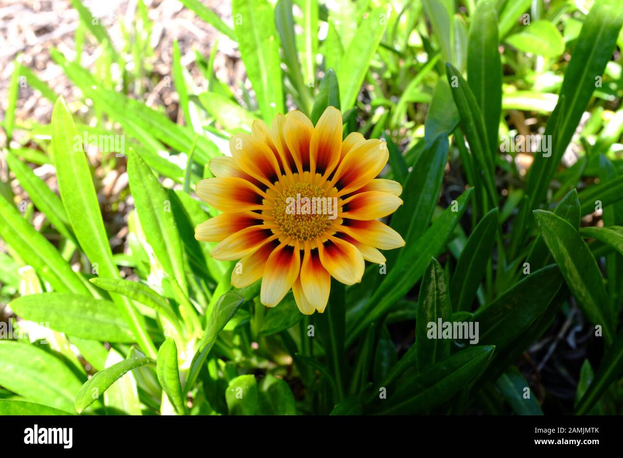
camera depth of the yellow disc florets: 26.4 cm.
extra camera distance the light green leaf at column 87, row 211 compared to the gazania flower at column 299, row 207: 4.3 cm.
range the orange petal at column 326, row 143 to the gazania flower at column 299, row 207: 2.5 cm.
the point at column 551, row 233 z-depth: 26.3 cm.
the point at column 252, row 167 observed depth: 25.3 cm.
